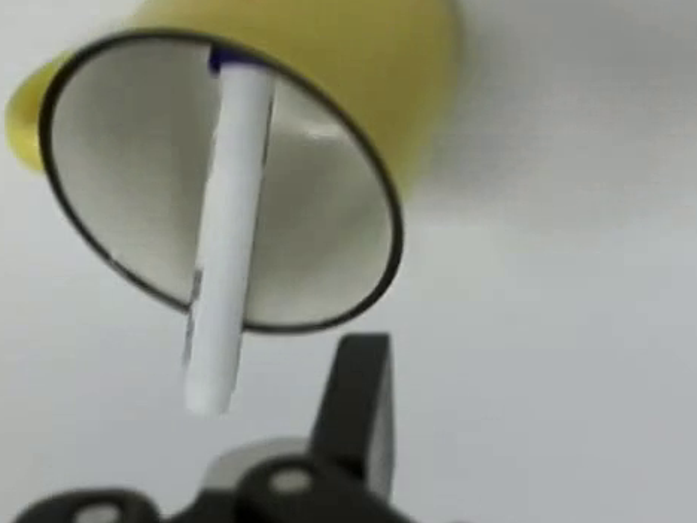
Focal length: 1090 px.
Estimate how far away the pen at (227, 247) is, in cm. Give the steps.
Real size ~ 8.5 cm
Endpoints: (210, 413), (247, 65)
Size in pixels = sqrt((247 - 210)**2 + (413 - 65)**2) = 350 px
Depth = focal length * real size / size in pixels = 1090 * 8.5 / 350 = 26.5 cm
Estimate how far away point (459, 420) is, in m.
0.465
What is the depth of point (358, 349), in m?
0.151
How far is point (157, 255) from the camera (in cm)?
30.8
